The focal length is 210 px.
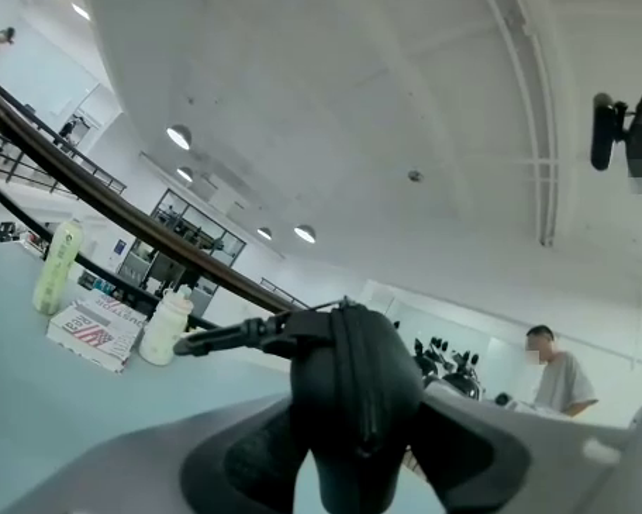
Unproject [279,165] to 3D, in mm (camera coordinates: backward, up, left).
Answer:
(-5050, 2208, 1025)

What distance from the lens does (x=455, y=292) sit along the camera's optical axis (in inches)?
114.89

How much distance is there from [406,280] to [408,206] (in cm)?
145.4

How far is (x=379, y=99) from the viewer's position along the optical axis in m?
2.464

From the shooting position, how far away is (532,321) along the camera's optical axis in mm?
1871

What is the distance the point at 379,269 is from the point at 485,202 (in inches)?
93.73

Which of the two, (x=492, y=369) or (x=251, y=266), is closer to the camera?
(x=492, y=369)

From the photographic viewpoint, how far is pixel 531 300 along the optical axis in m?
2.006

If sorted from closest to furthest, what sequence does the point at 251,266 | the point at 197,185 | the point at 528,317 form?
the point at 528,317, the point at 197,185, the point at 251,266

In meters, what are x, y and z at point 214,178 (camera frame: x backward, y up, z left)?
(-6.149, 2.403, 3.211)

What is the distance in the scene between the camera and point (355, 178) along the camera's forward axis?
13.383 ft

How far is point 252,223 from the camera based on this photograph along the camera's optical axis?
7140 millimetres

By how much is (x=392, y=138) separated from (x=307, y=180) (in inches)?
98.07

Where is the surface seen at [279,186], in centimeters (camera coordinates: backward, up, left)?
(-582.4, 193.5, 115.3)

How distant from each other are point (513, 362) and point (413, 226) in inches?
141.54

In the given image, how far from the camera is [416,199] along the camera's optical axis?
11.803 ft

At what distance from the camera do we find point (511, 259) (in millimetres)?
2474

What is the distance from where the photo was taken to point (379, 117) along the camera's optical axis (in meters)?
2.708

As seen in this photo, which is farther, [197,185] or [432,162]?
[197,185]

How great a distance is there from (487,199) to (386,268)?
7.471 feet

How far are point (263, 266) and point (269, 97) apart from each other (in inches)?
214.02

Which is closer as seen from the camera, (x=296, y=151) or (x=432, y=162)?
(x=432, y=162)

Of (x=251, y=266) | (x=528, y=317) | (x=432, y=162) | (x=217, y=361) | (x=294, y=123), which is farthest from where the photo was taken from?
(x=251, y=266)
